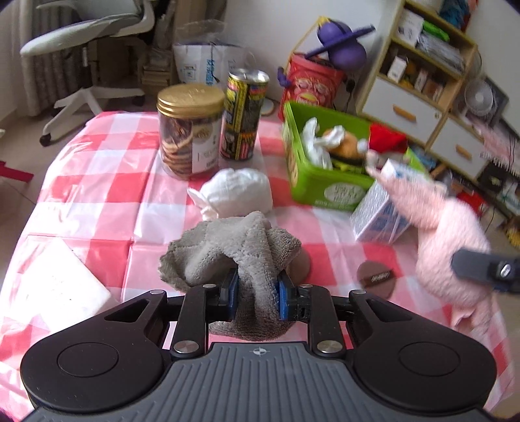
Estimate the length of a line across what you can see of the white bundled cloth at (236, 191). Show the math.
Actual size ≈ 9.1 cm
Endpoints: (190, 197), (270, 188)
Size in the image = √((270 - 190)² + (197 - 188)²) = 81 px
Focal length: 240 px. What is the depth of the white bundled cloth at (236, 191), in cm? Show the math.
Distance = focal length × actual size / size in the image = 240 × 9.1 / 81 = 27.0 cm
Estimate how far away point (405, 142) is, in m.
0.287
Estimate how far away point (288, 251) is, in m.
0.144
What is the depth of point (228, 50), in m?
0.872
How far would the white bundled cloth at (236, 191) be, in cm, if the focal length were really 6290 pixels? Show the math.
Distance = focal length × actual size / size in the image = 6290 × 9.1 / 81 = 706.7 cm
